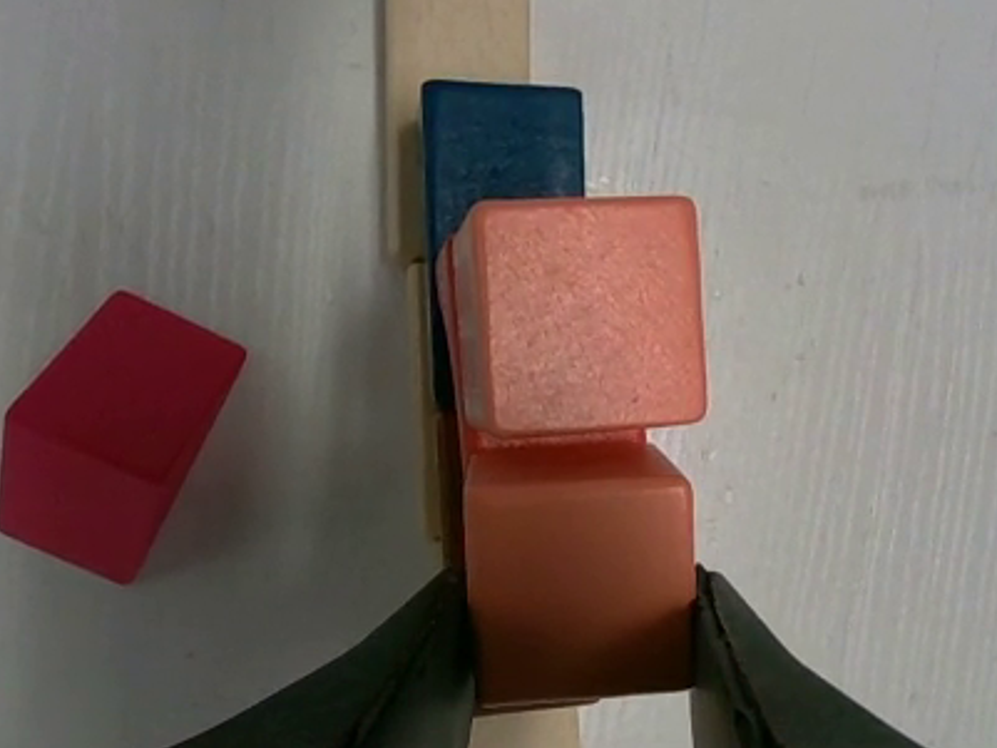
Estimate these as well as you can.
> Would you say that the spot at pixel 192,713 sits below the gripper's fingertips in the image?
Yes.
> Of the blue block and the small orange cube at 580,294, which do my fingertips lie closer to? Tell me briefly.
That would be the small orange cube.
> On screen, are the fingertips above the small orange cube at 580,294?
No.
